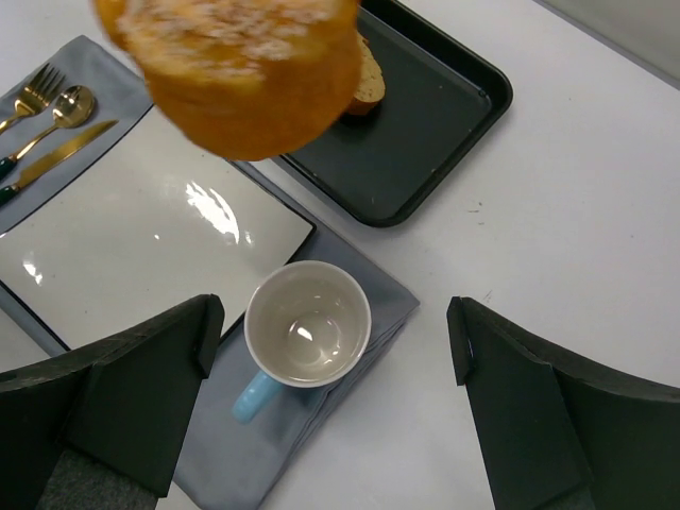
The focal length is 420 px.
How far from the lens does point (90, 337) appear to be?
0.349 m

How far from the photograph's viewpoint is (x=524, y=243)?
1.348 feet

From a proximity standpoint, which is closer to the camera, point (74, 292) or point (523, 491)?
point (523, 491)

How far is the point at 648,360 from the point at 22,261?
0.569 metres

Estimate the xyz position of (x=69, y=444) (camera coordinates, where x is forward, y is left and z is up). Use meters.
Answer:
(0.077, 0.052, -0.036)

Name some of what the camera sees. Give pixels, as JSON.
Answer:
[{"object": "bread slice", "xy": [367, 74]}]

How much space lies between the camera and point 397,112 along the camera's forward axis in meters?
0.454

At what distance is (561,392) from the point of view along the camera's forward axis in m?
0.072

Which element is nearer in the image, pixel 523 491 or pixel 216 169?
pixel 523 491

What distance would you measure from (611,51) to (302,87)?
488 millimetres

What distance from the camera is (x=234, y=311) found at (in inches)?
14.14

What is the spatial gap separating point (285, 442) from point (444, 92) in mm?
391

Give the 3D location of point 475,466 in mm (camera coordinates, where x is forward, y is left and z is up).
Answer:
(340, -104, -177)

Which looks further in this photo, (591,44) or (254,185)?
(591,44)

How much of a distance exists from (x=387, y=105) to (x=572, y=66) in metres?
0.234

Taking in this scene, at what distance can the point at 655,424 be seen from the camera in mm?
49

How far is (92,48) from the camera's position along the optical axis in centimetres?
44.7

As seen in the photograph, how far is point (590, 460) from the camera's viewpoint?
0.063 metres
